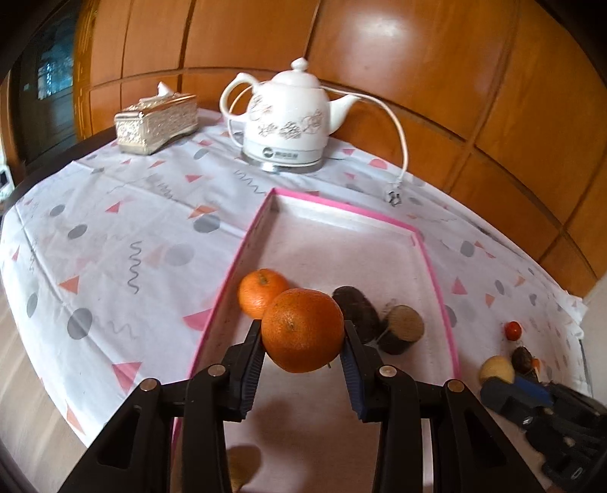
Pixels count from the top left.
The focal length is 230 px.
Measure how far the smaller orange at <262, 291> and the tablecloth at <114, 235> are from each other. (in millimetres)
197 mm.
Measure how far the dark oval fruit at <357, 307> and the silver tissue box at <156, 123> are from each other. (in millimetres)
463 mm.
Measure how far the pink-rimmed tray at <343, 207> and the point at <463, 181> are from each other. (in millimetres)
354 mm.
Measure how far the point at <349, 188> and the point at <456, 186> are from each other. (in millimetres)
278 mm.
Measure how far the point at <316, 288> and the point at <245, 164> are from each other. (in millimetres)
257 mm.
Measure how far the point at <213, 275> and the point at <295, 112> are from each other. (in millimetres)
263 mm.
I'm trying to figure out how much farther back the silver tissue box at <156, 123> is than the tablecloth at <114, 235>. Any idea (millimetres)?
120 mm.
